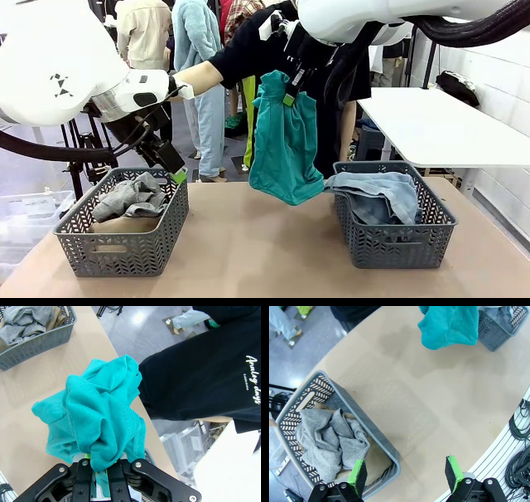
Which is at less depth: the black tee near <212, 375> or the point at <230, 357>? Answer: the point at <230, 357>
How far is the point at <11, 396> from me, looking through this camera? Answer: roughly 373 millimetres
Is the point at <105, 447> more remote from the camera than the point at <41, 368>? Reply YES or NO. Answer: NO
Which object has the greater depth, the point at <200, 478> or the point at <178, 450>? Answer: the point at <178, 450>
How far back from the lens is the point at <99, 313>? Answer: roughly 1296 millimetres
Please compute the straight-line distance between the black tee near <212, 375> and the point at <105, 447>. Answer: roughly 392 millimetres
